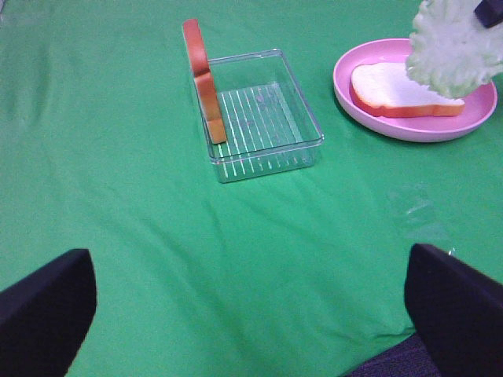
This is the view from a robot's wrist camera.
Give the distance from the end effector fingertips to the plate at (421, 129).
~44.5 cm

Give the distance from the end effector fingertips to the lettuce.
~38.7 cm

